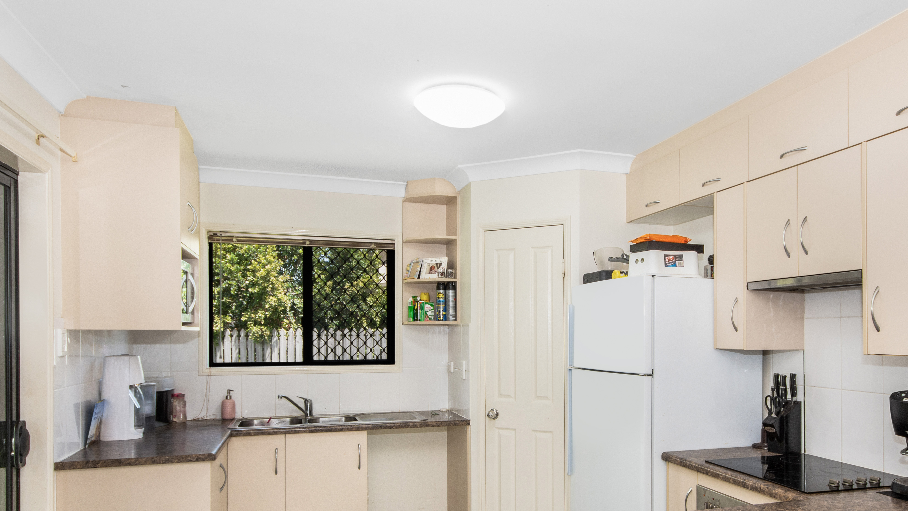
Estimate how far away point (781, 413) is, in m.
2.76
